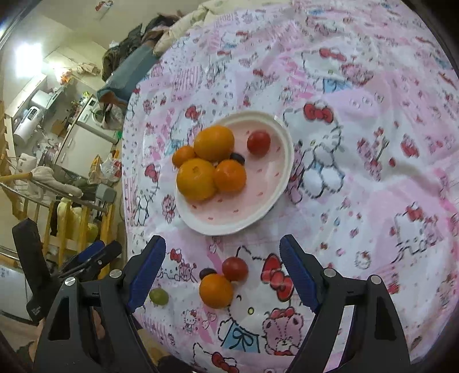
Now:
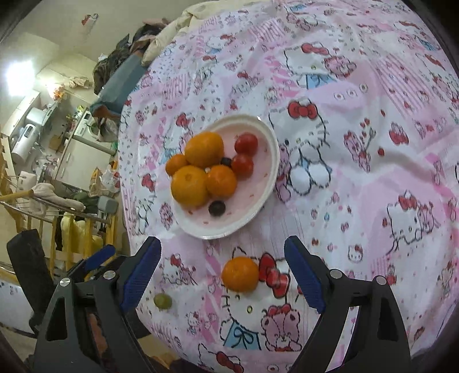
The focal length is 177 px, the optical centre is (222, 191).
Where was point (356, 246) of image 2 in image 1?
[364, 253]
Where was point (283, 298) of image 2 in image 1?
[286, 301]
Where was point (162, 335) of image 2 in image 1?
[155, 331]
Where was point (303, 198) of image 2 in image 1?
[314, 201]
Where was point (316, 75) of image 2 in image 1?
[333, 81]
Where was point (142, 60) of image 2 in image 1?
[153, 50]
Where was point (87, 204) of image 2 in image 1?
[84, 191]
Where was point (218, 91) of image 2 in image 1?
[231, 86]
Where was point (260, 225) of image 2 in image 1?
[268, 226]
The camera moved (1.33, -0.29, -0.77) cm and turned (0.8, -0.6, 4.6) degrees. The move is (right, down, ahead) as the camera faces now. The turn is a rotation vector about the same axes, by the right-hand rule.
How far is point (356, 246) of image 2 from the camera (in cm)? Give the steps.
Match in image 1: (364, 253)
Lens distortion: too large to triangulate
Estimated depth ≈ 12.5 cm
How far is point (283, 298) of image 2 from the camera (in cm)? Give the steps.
Match in image 1: (286, 301)
Lens distortion: too large to triangulate
Estimated depth ≈ 15.2 cm
